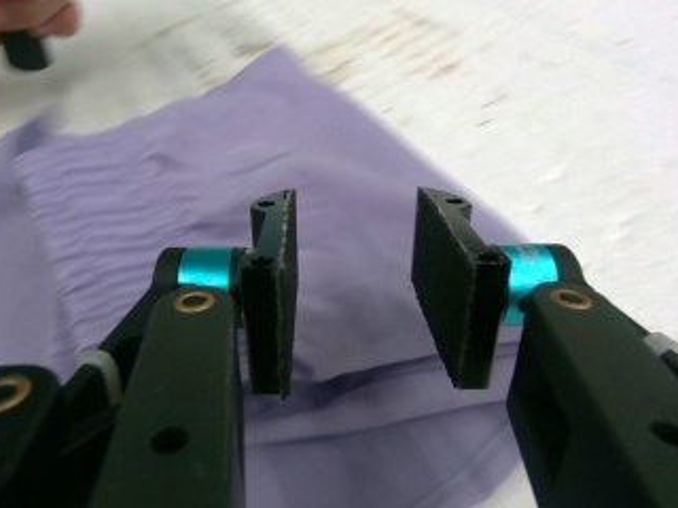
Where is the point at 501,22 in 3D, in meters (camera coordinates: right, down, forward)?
(0.087, -0.125, 0.250)

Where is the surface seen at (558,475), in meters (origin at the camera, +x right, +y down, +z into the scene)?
(0.031, 0.031, 0.065)

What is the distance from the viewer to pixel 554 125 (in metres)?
0.197

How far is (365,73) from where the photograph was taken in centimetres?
23.9

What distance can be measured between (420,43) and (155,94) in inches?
5.88

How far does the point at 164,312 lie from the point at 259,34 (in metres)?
0.255

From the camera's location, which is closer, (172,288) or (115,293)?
(172,288)

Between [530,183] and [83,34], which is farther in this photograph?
[83,34]

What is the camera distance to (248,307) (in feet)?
0.259

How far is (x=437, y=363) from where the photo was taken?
0.137 metres

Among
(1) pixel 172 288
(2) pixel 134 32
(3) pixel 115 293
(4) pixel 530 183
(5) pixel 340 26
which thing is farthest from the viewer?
(2) pixel 134 32

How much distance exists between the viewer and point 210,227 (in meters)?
0.173

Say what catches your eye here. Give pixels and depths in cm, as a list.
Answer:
- purple cloth [134,200]: 17.8 cm

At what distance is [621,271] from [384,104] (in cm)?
12.5

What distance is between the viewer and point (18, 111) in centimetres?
26.8

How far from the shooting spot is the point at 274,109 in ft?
0.751

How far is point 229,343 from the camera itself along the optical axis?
63 millimetres

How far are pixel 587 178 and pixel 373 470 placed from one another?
0.439 ft
